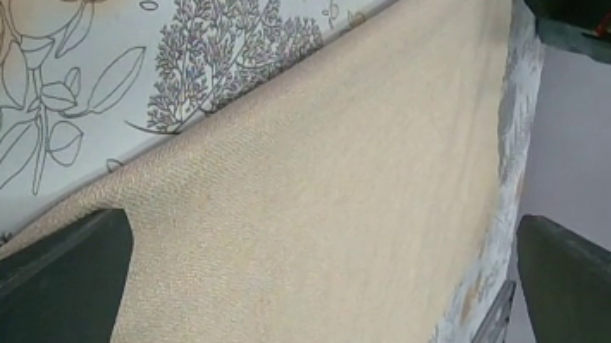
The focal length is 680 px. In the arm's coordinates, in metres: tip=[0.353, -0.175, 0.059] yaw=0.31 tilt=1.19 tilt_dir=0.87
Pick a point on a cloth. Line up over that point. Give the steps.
Cloth: at (310, 224)
Where the gripper would land: (167, 193)
Error right in the picture: about 0.082 m
Error up in the picture: about -0.047 m
Picture right, in the arm's axes = (cos(yaw), sin(yaw)) = (cos(0.31), sin(0.31)) = (0.952, 0.305)
Picture up, in the arm's axes = (-sin(yaw), cos(yaw)) = (-0.305, 0.952)
Move = error right * picture right + error up * picture up = 0.082 * (0.952, 0.305) + (-0.047) * (-0.305, 0.952) = (0.092, -0.020) m
Target = tip + move = (0.353, -0.175) + (0.092, -0.020) = (0.445, -0.195) m
Length of the move = sqrt(0.092^2 + (-0.020)^2) = 0.094 m
Lined up before the move (within 0.02 m)? 0.094 >= 0.02, so no
